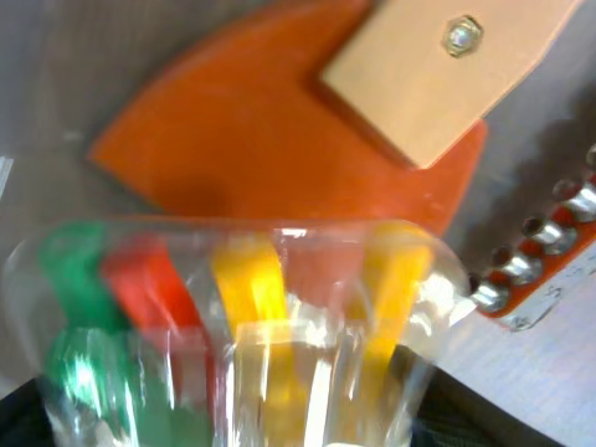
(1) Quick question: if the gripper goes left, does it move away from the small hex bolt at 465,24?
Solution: Yes.
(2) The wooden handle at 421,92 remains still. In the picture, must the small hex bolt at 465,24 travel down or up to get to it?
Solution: down
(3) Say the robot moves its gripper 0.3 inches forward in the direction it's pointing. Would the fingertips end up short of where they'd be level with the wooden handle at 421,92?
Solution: Yes.
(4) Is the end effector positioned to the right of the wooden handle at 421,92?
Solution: No.
